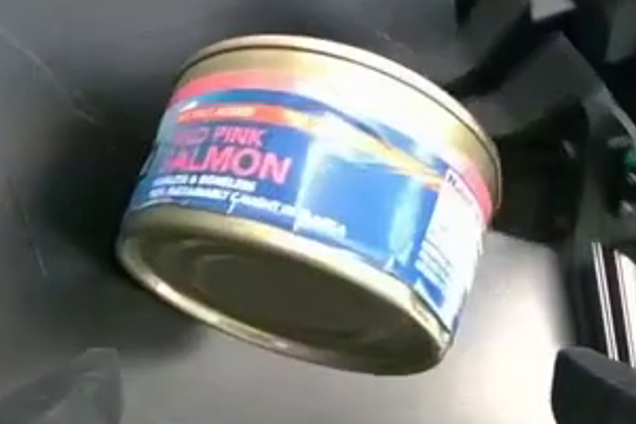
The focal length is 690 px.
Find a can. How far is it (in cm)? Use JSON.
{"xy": [311, 205], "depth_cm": 12.9}
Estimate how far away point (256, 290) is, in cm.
15.2
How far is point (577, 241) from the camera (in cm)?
18.7
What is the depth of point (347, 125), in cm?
13.3
